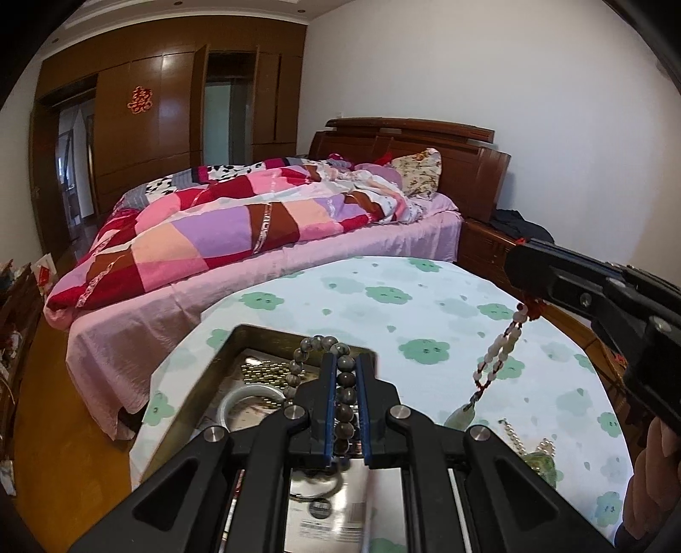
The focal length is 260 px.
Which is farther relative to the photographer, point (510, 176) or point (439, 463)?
point (510, 176)

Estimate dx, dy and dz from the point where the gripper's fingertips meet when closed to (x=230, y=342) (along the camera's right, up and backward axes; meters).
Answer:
(-0.113, -0.015, -0.111)

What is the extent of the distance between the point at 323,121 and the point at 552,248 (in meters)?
3.21

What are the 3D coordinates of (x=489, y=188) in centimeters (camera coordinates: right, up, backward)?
(88.3, 63.5, -131.3)

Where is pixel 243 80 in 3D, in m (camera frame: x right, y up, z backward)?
(-1.316, 2.810, -2.411)

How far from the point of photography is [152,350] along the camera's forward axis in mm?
591

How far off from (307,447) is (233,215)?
84.6cm

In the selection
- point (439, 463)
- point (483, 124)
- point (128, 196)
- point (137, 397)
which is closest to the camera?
point (439, 463)

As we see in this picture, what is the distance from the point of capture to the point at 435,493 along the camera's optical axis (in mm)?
45

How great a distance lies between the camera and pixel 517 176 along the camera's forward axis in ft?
4.26

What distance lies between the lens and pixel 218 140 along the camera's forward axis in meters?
3.02

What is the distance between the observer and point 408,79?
1.60 metres

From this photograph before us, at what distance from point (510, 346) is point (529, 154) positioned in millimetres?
1765

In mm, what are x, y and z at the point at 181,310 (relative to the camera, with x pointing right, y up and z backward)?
(-447, -47, -627)

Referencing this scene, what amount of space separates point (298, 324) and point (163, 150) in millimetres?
3075

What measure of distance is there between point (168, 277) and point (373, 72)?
250.0cm

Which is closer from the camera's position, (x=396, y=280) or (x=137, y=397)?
(x=396, y=280)

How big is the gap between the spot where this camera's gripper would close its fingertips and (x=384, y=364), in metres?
0.17

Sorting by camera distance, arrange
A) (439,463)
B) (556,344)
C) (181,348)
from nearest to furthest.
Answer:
(439,463)
(181,348)
(556,344)

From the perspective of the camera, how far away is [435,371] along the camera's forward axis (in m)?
0.28

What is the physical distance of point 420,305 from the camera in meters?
0.38

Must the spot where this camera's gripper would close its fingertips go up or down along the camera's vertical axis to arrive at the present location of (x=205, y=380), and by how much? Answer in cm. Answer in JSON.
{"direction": "down", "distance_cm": 4.1}

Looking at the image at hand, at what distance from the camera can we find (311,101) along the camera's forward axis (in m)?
2.62

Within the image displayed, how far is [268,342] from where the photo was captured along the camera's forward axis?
10.37 inches

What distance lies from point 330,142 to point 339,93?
66.1 centimetres

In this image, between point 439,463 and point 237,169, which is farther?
point 237,169

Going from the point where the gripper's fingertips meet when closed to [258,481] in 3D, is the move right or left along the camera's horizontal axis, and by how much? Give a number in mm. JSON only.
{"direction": "left", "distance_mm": 20}
